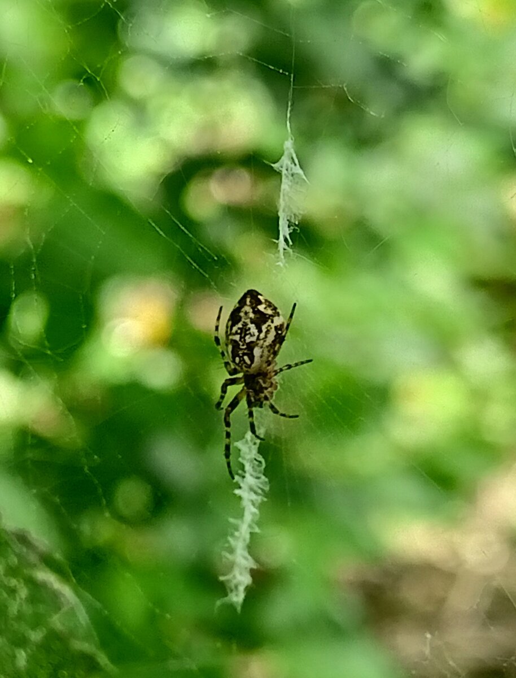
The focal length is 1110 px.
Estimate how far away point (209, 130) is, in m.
0.071
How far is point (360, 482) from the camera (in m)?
0.073
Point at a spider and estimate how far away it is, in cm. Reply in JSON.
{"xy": [252, 359], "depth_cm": 6.8}
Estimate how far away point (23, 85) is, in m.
0.063
